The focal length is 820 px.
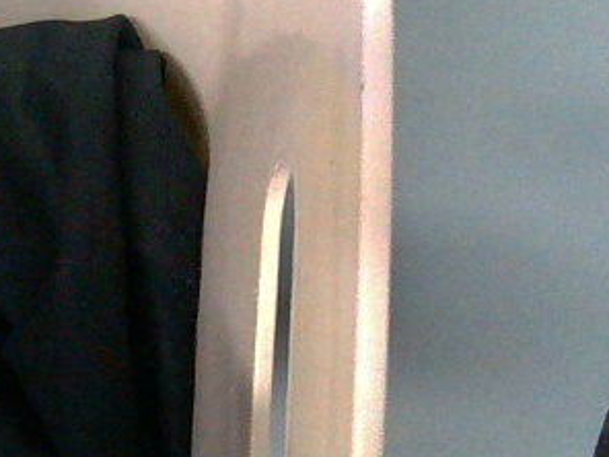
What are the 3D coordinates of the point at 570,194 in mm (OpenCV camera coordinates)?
(104, -13, 347)

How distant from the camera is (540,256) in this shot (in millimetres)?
341

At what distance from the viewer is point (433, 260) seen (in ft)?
1.09

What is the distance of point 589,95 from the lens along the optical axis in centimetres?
35.5

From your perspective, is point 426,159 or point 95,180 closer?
point 95,180

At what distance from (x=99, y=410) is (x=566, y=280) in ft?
0.68

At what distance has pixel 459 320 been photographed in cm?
33.2

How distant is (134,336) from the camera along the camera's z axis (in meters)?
0.22

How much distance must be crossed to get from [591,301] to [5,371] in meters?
0.23

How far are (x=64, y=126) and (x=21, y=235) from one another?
0.04 meters

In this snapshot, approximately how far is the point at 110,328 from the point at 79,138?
0.06 metres

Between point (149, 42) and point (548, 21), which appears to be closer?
point (149, 42)

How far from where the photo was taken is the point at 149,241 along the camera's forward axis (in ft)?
0.73

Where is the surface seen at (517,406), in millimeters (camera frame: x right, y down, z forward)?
(81, 69, 330)

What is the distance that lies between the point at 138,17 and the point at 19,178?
63mm

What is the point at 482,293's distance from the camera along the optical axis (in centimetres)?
33.5

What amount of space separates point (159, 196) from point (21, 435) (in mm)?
76

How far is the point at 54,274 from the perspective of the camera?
0.715ft

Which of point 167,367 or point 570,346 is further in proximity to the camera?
point 570,346

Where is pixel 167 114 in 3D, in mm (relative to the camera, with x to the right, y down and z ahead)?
(-39, -33, 232)

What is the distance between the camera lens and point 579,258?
0.34 meters
